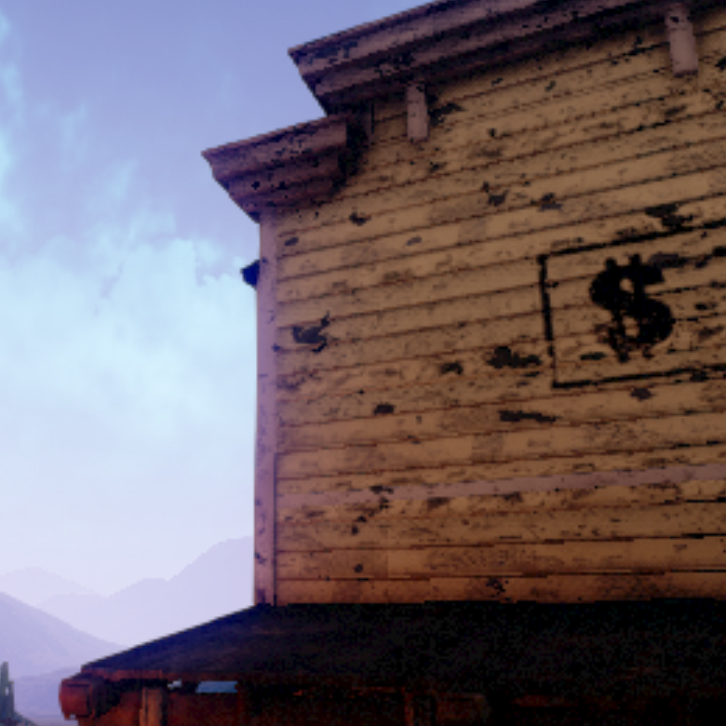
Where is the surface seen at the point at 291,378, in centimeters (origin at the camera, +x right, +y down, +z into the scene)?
(-62, 13, 725)

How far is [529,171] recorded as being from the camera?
7.16 metres

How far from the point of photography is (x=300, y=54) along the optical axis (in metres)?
7.83

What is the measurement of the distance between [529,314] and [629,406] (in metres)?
0.96

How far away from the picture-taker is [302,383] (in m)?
7.19

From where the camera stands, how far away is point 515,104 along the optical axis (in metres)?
7.37

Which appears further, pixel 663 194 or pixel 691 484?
pixel 663 194

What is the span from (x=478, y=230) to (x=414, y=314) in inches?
31.3

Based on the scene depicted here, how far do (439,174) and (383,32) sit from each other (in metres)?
1.33

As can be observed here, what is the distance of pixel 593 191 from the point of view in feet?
22.8

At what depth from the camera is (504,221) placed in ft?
23.3

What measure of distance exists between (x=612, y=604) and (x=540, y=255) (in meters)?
2.52

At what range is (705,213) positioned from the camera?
21.8 feet

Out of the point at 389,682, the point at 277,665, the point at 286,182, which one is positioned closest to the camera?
the point at 389,682

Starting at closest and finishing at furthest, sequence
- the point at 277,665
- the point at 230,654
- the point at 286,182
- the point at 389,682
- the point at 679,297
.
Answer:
the point at 389,682 < the point at 277,665 < the point at 230,654 < the point at 679,297 < the point at 286,182

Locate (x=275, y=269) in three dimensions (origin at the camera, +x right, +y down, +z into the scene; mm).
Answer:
(-792, -787, 7589)

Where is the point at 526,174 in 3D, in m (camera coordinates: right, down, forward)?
(1.16, -1.41, 7.15)

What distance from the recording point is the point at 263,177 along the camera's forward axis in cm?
771

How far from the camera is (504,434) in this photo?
21.6ft

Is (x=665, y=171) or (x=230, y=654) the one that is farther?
(x=665, y=171)

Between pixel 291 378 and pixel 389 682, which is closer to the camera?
pixel 389 682

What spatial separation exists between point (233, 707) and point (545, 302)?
374 centimetres

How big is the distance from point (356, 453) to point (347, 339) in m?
0.93
